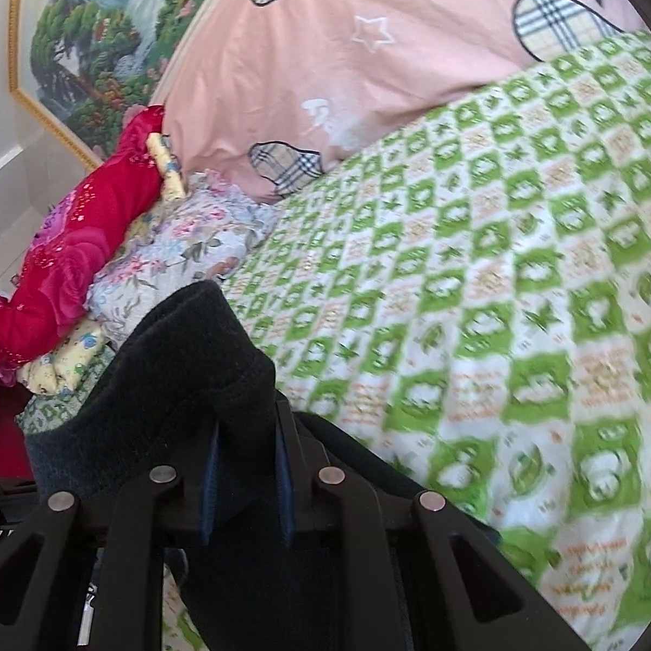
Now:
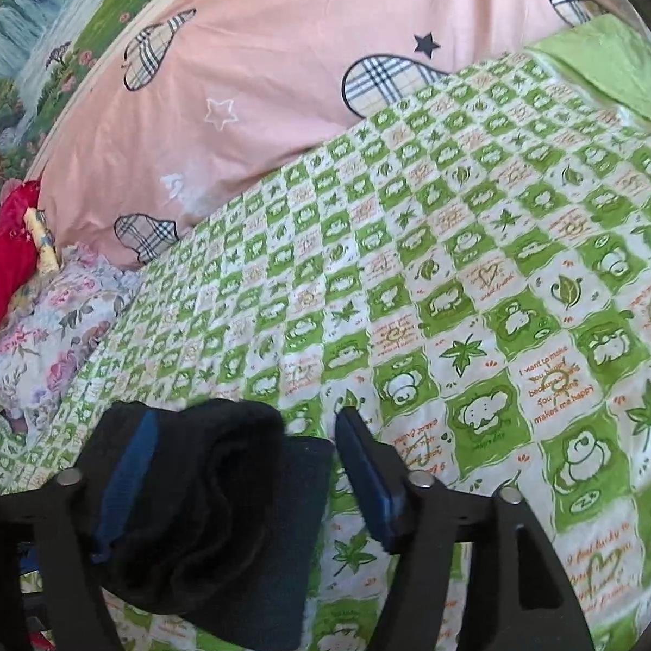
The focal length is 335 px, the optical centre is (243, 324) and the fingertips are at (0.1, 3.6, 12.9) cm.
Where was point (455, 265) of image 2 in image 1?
out of view
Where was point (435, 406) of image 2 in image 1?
[631, 519]
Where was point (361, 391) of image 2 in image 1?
[552, 455]
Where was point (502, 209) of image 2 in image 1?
out of view
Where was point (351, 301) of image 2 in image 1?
[549, 301]
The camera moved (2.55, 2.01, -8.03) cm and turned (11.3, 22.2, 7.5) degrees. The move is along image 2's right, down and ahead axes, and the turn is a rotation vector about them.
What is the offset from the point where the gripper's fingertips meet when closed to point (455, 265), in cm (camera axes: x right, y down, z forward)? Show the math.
In image 1: out of view, so can't triangulate
Estimated depth ≈ 21.4 cm
Right of the camera ≈ 16.0 cm
Down from the camera ≈ -4.4 cm
From the fingertips = (right, down, depth) − fingertips = (16.0, -4.4, 21.4) − (0.1, 3.6, 12.9) = (15.9, -8.0, 8.5) cm
Between the fingers? no
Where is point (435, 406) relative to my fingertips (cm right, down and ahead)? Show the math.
In image 1: (631, 519)
Lens distortion: too large to triangulate
Estimated depth ≈ 15.7 cm
Right of the camera ≈ 10.4 cm
Down from the camera ≈ 4.4 cm
From the fingertips = (right, down, depth) − fingertips = (10.4, 4.4, 15.7) − (0.1, 3.6, 12.9) = (10.3, 0.8, 2.8) cm
Between the fingers? no
